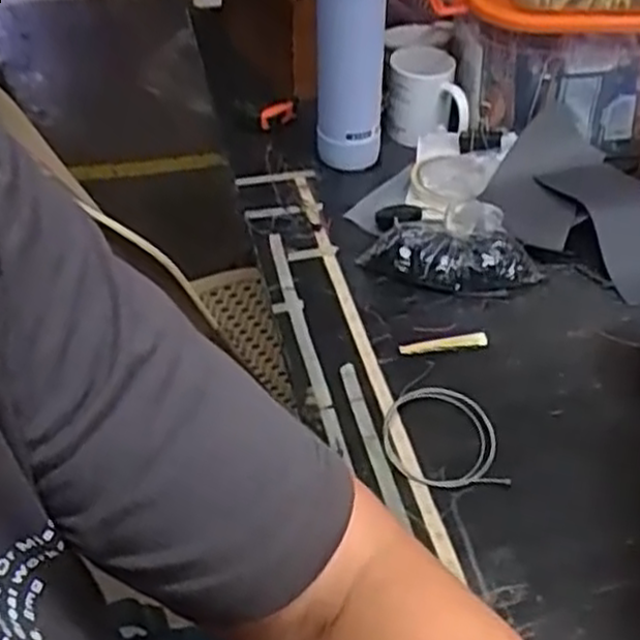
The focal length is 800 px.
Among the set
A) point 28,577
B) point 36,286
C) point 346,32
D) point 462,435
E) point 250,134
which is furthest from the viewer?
point 250,134

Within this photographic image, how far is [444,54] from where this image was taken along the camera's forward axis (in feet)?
3.314

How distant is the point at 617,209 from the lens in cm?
85.0

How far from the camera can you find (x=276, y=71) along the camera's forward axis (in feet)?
3.739

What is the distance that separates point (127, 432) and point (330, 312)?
0.522 m

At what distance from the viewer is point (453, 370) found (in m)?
0.724

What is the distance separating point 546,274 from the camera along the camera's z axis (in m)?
0.812

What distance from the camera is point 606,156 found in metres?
0.975

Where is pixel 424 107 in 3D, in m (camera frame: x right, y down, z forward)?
(0.128, -0.259, 0.973)

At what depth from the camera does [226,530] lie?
28.1cm

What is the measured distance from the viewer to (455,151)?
97.2 cm

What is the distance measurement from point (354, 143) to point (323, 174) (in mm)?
74

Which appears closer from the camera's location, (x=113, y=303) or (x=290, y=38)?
(x=113, y=303)

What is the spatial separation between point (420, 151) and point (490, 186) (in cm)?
11.4

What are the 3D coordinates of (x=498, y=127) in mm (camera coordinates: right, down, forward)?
(218, -234, 966)

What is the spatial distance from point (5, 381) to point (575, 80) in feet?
2.797

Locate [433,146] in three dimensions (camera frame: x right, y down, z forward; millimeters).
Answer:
(142, -216, 992)

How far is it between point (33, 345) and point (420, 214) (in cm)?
65.9

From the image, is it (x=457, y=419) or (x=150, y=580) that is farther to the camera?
(x=457, y=419)

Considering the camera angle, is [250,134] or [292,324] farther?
[250,134]

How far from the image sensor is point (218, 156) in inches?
107.50

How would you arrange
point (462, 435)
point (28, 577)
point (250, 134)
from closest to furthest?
1. point (28, 577)
2. point (462, 435)
3. point (250, 134)

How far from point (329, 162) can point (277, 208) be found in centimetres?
12.7
